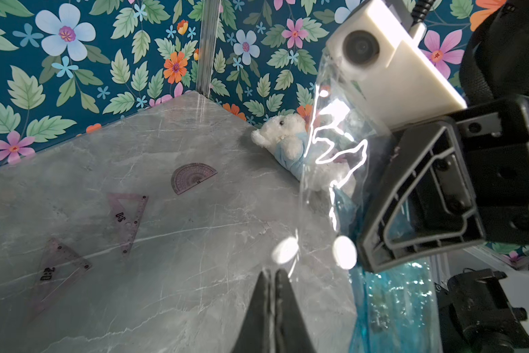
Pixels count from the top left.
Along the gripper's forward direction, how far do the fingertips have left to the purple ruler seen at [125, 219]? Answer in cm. ~23.1 cm
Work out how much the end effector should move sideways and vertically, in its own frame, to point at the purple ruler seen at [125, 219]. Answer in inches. 10.0 in left, then 7.1 in down
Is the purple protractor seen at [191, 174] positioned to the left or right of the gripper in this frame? left
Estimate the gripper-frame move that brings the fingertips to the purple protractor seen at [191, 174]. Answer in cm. 18.4 cm left, then 17.3 cm down, then 35.6 cm forward
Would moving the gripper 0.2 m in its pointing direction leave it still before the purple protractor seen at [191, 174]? yes
